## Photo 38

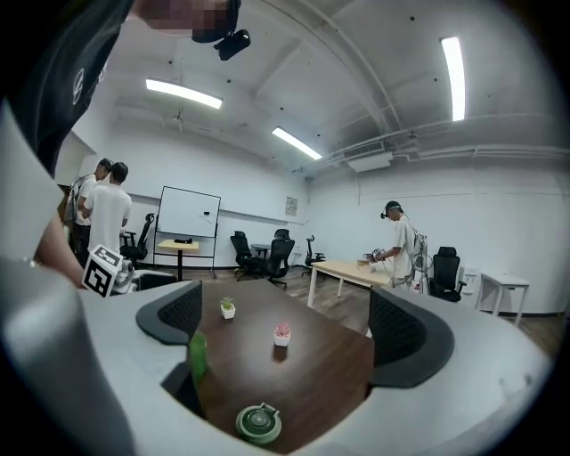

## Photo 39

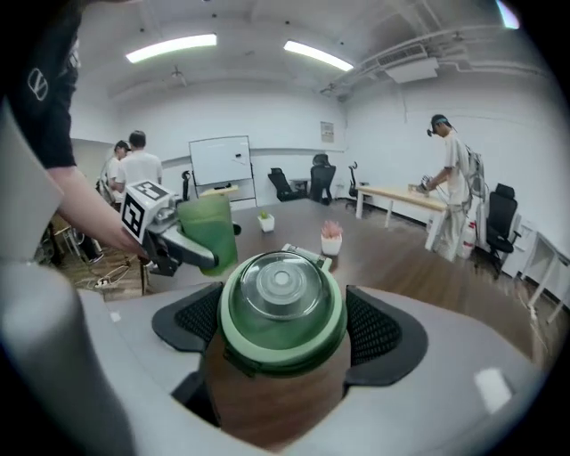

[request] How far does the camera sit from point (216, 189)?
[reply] That's 2.33 meters.
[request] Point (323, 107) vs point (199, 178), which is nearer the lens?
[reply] Should be point (199, 178).
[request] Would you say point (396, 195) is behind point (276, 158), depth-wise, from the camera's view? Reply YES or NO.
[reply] NO.
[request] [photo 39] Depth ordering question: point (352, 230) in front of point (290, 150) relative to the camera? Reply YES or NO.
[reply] YES.
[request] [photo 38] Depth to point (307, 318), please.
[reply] Approximately 0.57 meters.
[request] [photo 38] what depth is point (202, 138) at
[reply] That's 2.66 meters.
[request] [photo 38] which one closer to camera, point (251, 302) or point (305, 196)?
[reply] Point (251, 302) sits closer.
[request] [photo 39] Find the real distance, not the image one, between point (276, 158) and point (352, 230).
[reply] Around 3.12 meters.
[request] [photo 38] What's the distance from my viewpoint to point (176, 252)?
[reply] I'd say 2.41 meters.
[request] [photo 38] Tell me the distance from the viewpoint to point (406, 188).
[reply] Around 2.29 meters.
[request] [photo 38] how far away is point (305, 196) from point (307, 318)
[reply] 4.38 meters or so.
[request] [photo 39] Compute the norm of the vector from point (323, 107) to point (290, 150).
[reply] roughly 1.67 meters
